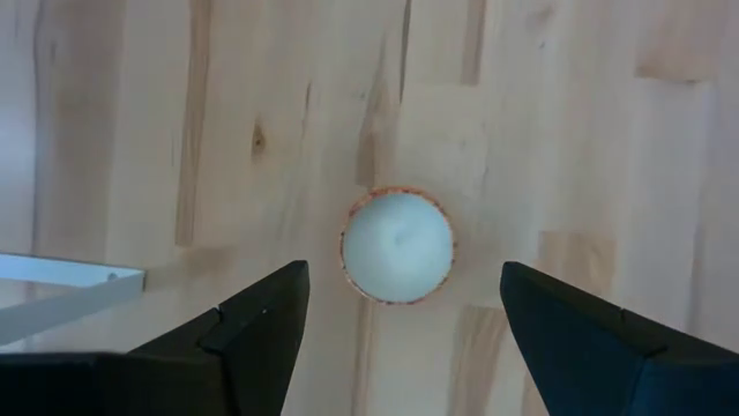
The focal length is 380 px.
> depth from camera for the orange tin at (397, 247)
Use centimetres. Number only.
24.7
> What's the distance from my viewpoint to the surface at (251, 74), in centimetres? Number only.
25.0
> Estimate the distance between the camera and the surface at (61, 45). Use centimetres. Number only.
25.4
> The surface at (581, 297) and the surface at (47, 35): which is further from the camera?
surface at (47, 35)
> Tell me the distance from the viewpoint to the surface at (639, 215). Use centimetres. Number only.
24.1
